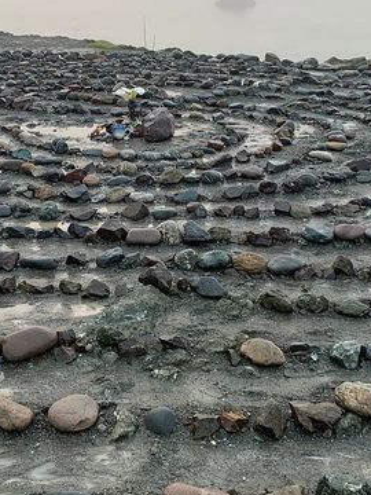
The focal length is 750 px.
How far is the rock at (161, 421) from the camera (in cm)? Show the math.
Opposite edges: (144, 421), (178, 421)
True span ≈ 20.2 cm
Apparent span = 178 − 144 = 34 px
Depth = focal length × true span / apparent span = 750 × 20.2 / 34 = 445.6 cm
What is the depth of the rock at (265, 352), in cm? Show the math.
Opposite edges: (238, 348), (285, 358)
True span ≈ 33.6 cm
Apparent span = √((285 − 238)² + (358 − 348)²) = 48 px
Depth = focal length × true span / apparent span = 750 × 33.6 / 48 = 525.0 cm
